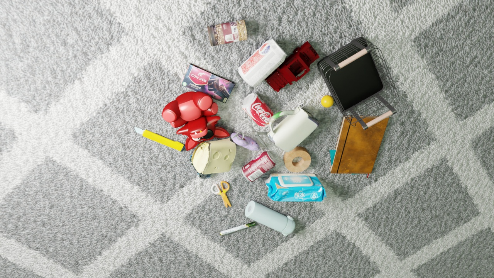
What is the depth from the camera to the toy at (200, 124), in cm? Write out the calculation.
Opposite edges: (182, 93), (202, 141)
Real size parallel to the image plane ≈ 16.2 cm
Apparent size = √((202 − 182)² + (141 − 93)²) = 52 px
Focal length ≈ 350 px
Depth = focal length × real size ÷ apparent size = 350 × 16.2 ÷ 52 = 109.0 cm
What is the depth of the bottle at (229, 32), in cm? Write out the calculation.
Opposite edges: (208, 36), (246, 29)
Real size parallel to the image plane ≈ 10.7 cm
Apparent size = √((246 − 208)² + (36 − 29)²) = 39 px
Depth = focal length × real size ÷ apparent size = 350 × 10.7 ÷ 39 = 96.0 cm
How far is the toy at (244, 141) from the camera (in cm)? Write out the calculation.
Opposite edges: (230, 135), (259, 148)
Real size parallel to the image plane ≈ 10.6 cm
Apparent size = √((259 − 230)² + (148 − 135)²) = 32 px
Depth = focal length × real size ÷ apparent size = 350 × 10.6 ÷ 32 = 115.9 cm
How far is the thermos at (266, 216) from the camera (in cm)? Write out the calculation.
Opposite edges: (246, 205), (294, 229)
Real size parallel to the image plane ≈ 20.6 cm
Apparent size = √((294 − 246)² + (229 − 205)²) = 54 px
Depth = focal length × real size ÷ apparent size = 350 × 20.6 ÷ 54 = 133.5 cm
